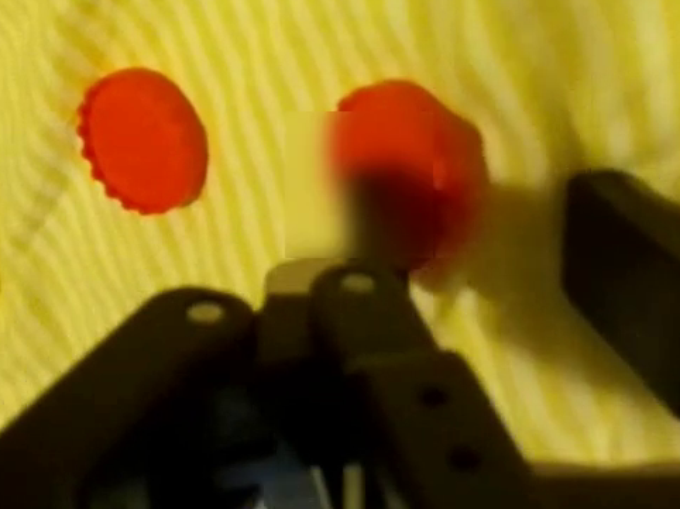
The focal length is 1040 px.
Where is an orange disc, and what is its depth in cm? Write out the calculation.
Location: (407, 171)
Edge pixels: (375, 84), (451, 253)
Apparent size = sqrt((451 - 375)**2 + (253 - 84)**2) = 185 px
True size ~ 3.1 cm
Distance from the camera = focal length * true size / apparent size = 1040 * 3.1 / 185 = 17.4 cm
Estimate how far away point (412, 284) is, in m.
0.18
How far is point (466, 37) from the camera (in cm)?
15.8
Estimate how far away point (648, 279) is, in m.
0.14
